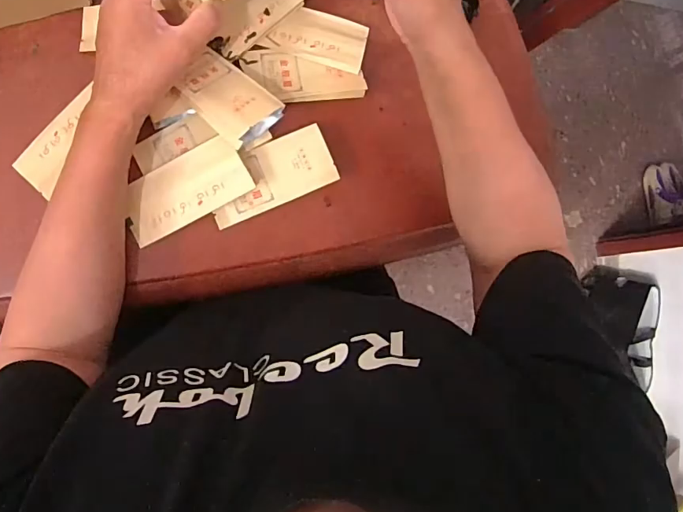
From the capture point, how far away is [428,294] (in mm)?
1322

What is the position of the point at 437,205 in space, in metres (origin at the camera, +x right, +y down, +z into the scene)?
(0.096, -0.047, 0.476)

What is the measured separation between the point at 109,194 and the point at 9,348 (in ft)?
0.47

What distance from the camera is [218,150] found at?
0.36 m

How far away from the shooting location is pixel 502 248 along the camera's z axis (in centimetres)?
37.8

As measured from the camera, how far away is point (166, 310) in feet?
1.30

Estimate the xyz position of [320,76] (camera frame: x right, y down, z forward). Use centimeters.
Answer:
(-1.6, -15.9, 41.2)

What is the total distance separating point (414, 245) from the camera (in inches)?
18.62

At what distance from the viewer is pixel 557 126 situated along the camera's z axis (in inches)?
59.63

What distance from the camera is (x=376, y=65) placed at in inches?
17.07

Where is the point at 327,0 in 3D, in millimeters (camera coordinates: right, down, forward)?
(-5, -238, 412)

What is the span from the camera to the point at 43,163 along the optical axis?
1.103ft

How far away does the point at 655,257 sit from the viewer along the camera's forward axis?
145.0cm

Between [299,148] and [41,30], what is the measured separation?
0.863 feet
